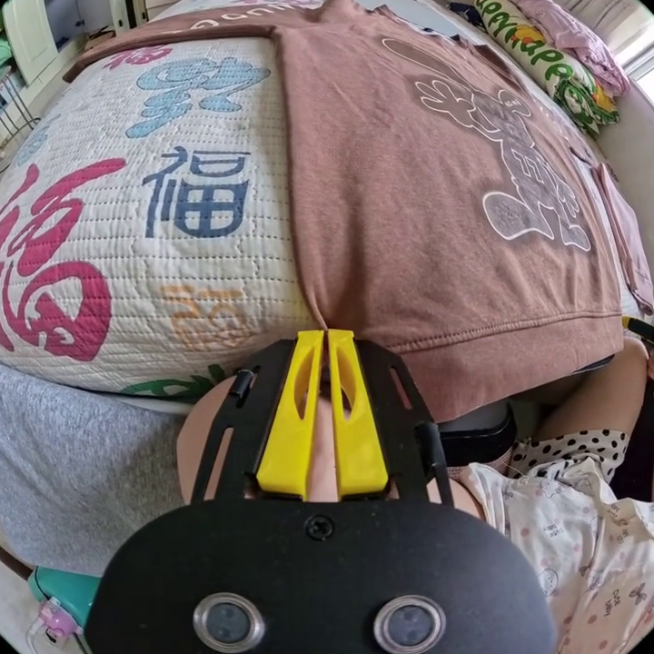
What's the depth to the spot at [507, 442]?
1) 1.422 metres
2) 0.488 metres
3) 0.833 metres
2
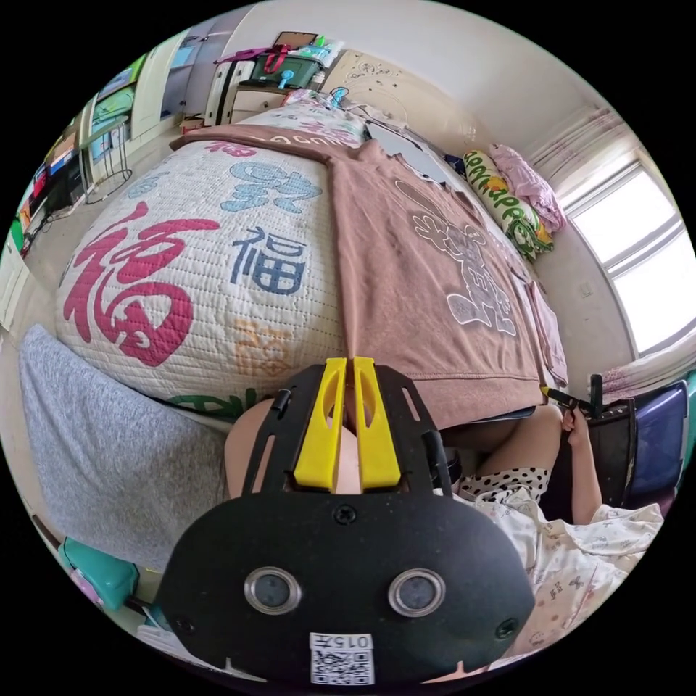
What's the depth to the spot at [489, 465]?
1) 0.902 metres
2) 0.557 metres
2
